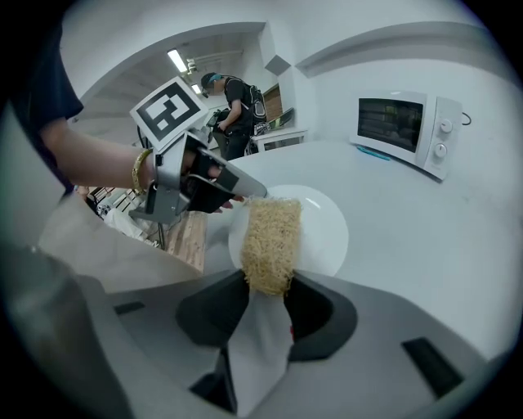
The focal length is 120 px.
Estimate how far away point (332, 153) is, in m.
0.41
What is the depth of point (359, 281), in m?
0.10
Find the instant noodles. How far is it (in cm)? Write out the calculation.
Position in the image: (270, 237)
Opposite edges: (265, 293), (275, 199)
Size in pixels = √((275 - 265)² + (293 - 199)²) = 95 px
True size ≈ 7.9 cm
Distance = focal length · true size / size in pixels = 120 · 7.9 / 95 = 10.0 cm
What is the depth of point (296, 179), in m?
0.29
